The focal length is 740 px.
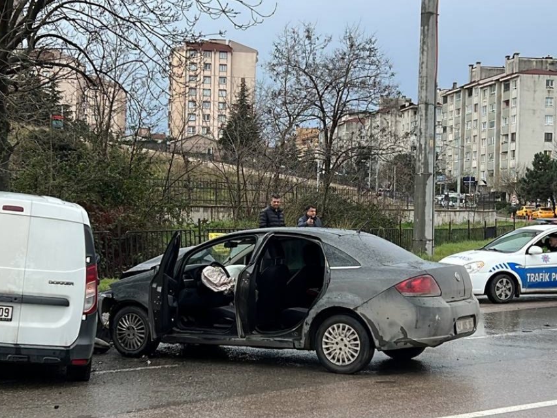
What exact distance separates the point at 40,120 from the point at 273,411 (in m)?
11.7

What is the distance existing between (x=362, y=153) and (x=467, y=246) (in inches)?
237

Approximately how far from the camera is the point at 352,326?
7451mm

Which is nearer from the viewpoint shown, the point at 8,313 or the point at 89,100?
the point at 8,313

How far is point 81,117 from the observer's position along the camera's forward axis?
19.8 metres

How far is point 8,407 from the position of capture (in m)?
6.10

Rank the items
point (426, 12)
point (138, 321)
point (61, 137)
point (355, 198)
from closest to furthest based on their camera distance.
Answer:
point (138, 321)
point (426, 12)
point (61, 137)
point (355, 198)

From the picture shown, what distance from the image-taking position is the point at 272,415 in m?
5.91

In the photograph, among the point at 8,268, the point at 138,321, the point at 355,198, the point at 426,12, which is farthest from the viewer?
the point at 355,198

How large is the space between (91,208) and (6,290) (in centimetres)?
1054

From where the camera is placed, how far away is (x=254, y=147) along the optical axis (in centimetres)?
2475

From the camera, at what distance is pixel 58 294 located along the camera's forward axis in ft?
21.9

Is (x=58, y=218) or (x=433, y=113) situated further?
(x=433, y=113)

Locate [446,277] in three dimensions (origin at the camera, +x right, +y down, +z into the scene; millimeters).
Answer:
(1730, 708, 7648)

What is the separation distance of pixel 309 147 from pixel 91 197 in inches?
434

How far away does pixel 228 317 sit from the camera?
26.8 ft

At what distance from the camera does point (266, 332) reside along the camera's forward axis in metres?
7.90

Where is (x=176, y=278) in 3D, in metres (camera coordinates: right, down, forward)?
(-1.16, 0.79, 8.36)

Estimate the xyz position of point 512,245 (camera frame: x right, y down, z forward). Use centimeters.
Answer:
(472, 75, 1510)

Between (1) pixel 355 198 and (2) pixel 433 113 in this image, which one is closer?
(2) pixel 433 113

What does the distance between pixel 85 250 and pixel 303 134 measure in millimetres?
21280

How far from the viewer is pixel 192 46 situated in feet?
43.9

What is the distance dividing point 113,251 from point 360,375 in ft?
32.3
